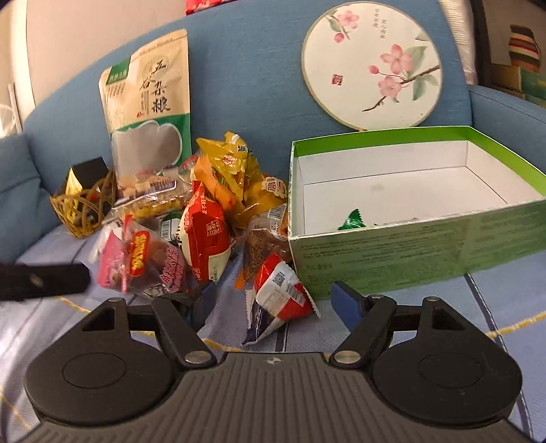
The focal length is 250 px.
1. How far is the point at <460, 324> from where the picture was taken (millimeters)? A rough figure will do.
62 mm
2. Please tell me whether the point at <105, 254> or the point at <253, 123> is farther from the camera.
the point at <253, 123>
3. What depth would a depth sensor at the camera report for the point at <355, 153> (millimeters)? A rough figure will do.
325 mm
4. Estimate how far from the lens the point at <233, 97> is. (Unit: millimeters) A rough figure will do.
340 mm
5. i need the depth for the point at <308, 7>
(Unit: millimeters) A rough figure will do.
283 mm
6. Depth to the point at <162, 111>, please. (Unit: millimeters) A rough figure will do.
314 mm
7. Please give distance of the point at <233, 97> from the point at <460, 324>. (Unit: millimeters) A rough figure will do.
373 mm
